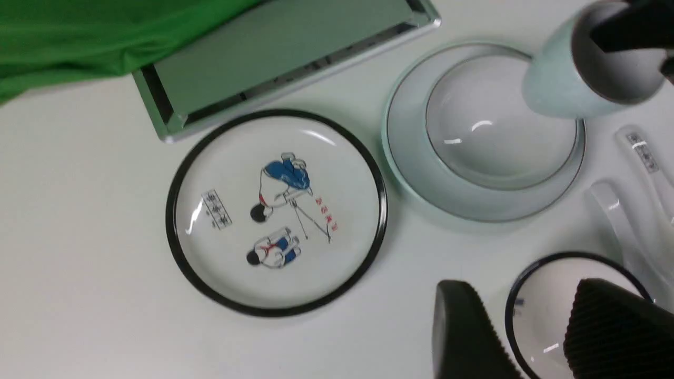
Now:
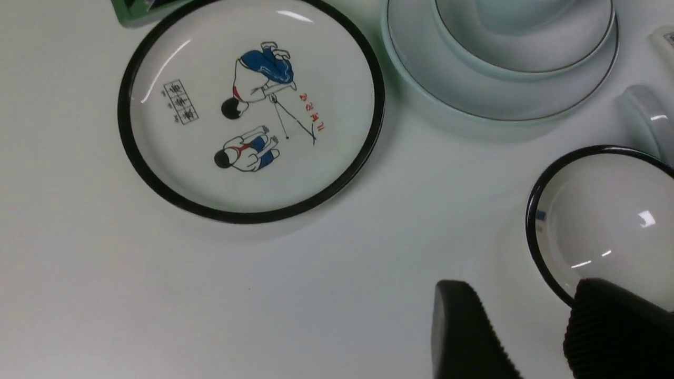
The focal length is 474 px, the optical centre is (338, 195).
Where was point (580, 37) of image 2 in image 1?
[551, 149]
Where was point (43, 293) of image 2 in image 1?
out of view
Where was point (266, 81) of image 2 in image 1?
[287, 188]
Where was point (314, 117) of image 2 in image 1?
[328, 218]
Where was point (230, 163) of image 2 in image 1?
[260, 261]
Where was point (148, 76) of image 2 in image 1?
[189, 189]
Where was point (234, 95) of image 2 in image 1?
[260, 201]
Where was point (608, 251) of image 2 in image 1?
hidden
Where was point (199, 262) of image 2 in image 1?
[238, 348]
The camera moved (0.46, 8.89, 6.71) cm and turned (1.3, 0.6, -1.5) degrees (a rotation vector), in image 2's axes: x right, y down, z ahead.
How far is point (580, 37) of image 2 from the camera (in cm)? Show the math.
In image 1: (551, 149)
Lens distortion: small
Without the rotation = (551, 149) rotated by (-1.3, -0.6, 1.5) degrees = (546, 166)
Parallax in y = 166 - 37 = 129 px
Pixels from centre = 166 - 195 = -29 px
Depth = (focal length · move down - pixels from centre · move ahead) / parallax = (474 · 8.89 - (-29) · 6.71) / 129 = (4213.86 - (-194.59)) / 129 = 4408.45 / 129 = 34.2 cm
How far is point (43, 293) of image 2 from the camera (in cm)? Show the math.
In image 1: out of view, so can't triangulate
Estimated depth ≈ 32.4 cm
